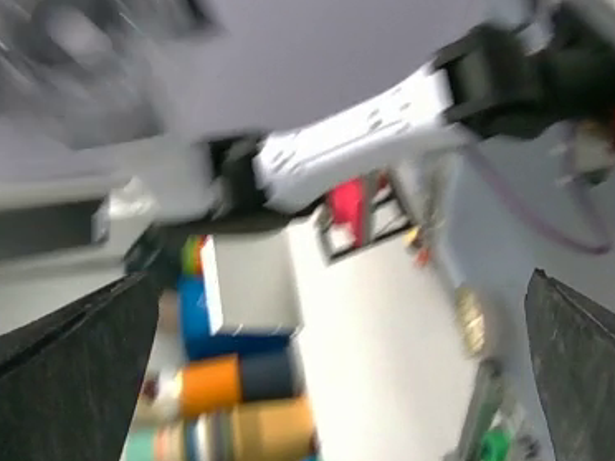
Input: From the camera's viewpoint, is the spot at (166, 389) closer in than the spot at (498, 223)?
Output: no
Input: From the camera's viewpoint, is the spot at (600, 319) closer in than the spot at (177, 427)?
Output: yes
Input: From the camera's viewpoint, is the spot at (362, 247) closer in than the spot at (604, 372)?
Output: no
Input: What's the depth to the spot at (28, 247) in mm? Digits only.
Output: 970
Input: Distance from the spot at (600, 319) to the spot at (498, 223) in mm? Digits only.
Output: 757
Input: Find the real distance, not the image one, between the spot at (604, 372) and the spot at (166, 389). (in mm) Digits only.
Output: 2758
